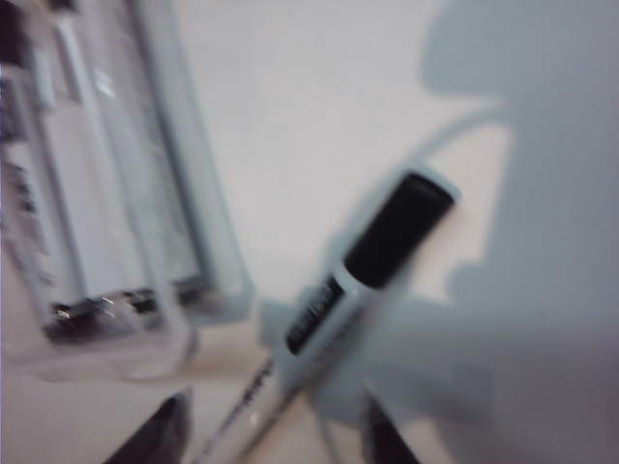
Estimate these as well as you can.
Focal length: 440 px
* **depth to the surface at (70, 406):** 22.7 centimetres
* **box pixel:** (208, 251)
